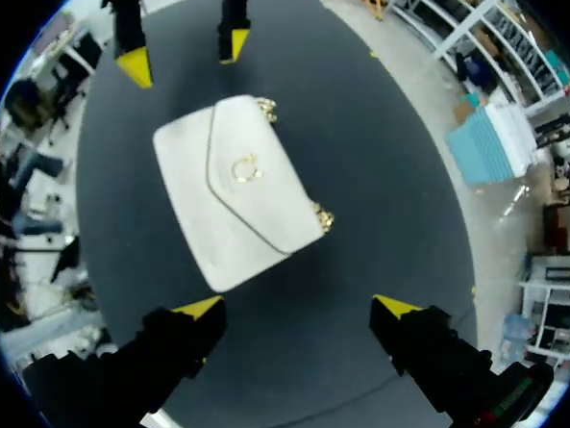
Q: How far does the bag at 235,190 lie from the point of view of this shot? Round it.
A: 8 inches
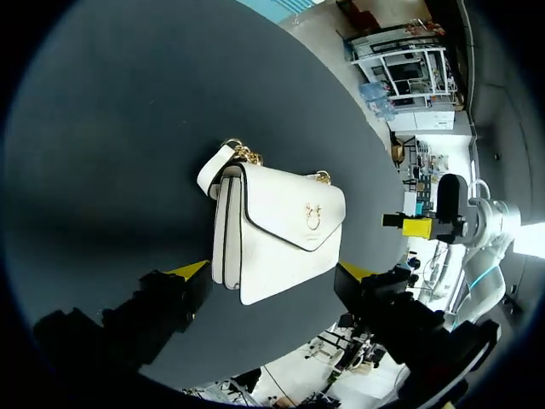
Q: How far does the point at 406,256 lie from the point of view of this shot? Round it.
A: 145 inches
